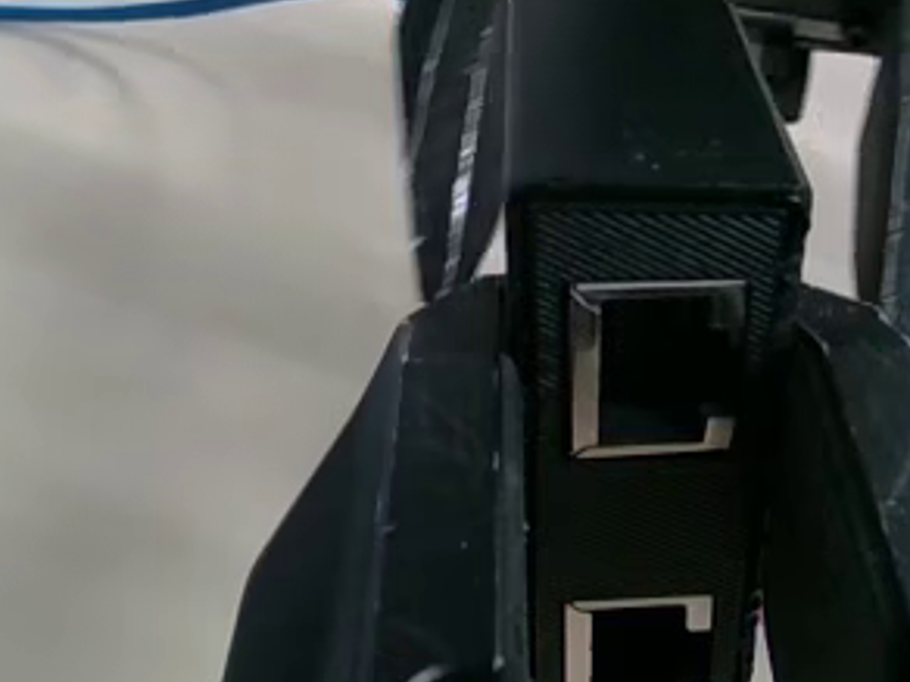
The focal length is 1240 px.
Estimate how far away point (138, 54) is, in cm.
38.6
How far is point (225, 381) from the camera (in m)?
0.286
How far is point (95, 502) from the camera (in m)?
0.249
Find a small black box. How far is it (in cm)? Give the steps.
Position in the image: (659, 188)
Edges: (518, 361), (771, 361)
Size in the image = 771 - 518 = 253 px
Real size ≈ 1.7 cm
Distance = focal length × real size / size in the image = 1240 × 1.7 / 253 = 8.3 cm
